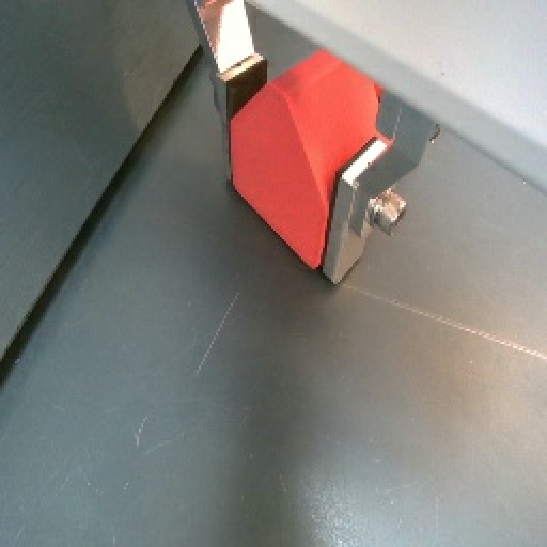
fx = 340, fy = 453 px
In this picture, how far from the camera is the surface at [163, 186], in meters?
0.161 m
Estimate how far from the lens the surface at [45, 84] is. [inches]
5.4 in
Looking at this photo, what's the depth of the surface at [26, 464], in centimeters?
10.9 cm
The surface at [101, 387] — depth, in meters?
0.120 m
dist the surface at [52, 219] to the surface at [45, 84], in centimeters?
4.2 cm
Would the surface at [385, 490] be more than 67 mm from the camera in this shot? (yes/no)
Yes
